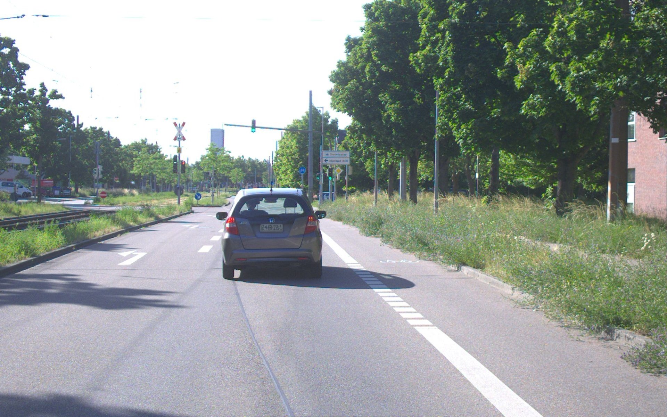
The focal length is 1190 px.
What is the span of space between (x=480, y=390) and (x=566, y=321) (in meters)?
4.23

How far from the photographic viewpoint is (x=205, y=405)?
8.55 m

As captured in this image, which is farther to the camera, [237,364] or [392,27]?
[392,27]

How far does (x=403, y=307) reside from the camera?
15.2 meters

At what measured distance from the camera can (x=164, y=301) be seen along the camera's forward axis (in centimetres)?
1598

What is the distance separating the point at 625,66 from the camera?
80.5 feet

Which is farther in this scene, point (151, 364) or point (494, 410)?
point (151, 364)

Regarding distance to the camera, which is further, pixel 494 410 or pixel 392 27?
pixel 392 27

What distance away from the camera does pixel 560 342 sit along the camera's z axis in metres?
11.9

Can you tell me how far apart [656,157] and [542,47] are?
39617 millimetres

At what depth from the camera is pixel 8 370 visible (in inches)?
389

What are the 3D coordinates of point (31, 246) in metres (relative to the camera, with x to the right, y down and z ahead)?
(-6.09, 0.85, 24.15)

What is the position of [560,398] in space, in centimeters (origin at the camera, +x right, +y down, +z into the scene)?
(168, 141, 871)

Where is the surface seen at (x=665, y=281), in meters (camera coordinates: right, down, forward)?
(3.31, 0.76, 11.77)

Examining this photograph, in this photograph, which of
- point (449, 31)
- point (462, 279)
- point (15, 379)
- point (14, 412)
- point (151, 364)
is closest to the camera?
point (14, 412)

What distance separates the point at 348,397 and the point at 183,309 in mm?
6490

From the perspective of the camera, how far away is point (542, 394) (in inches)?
351

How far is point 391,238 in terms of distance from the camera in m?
30.0

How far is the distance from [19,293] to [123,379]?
7.91 metres

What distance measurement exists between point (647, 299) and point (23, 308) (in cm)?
754

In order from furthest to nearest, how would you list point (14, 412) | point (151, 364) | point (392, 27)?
point (392, 27) > point (151, 364) > point (14, 412)

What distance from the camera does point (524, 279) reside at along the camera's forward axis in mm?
15919

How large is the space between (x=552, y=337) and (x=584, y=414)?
13.5 ft
